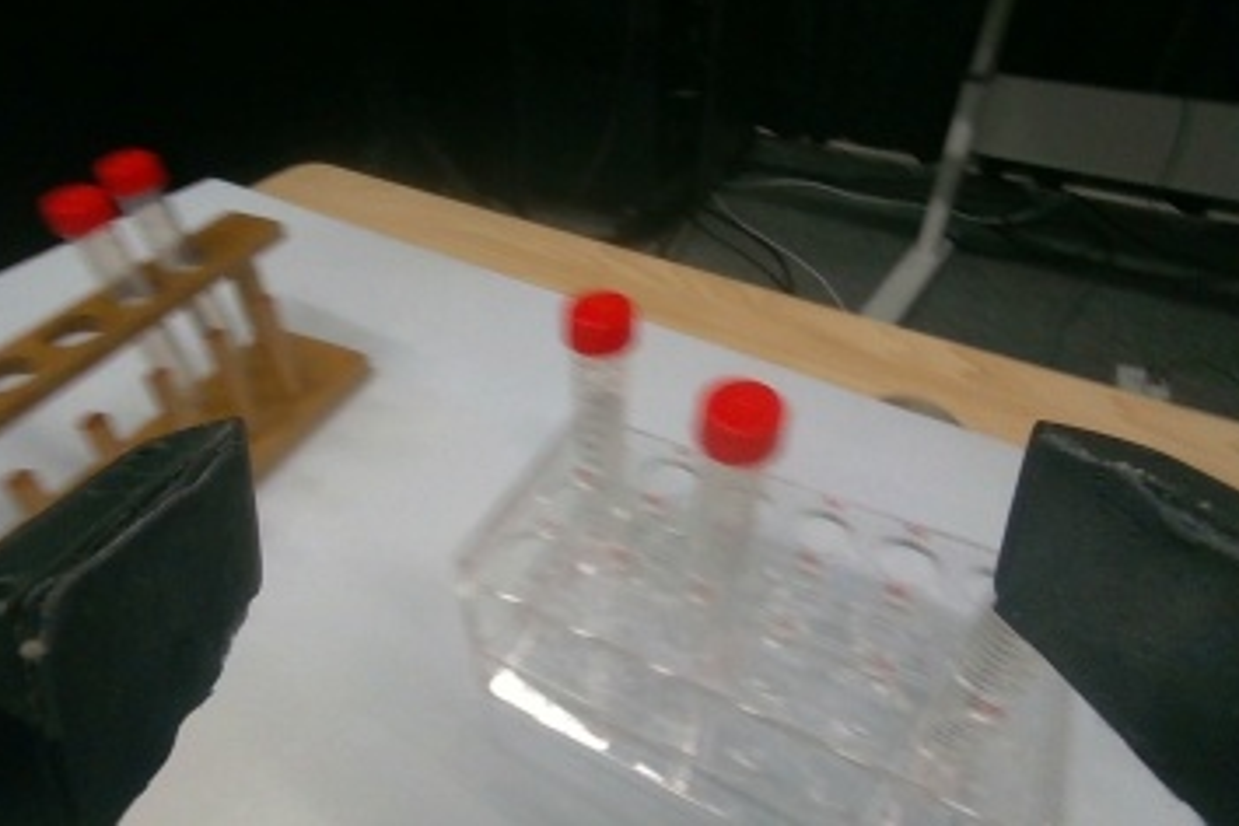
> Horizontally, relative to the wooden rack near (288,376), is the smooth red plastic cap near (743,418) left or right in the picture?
Right
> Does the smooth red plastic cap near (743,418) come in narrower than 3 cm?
Yes
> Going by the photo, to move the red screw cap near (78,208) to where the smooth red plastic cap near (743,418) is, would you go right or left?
Right
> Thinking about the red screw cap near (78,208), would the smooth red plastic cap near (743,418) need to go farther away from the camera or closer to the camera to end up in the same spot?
Farther
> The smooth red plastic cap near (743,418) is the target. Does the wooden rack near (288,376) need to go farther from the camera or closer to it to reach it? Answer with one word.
Closer
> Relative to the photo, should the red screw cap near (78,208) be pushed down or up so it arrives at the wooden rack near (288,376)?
Down
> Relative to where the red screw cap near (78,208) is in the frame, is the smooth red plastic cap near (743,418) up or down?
Down
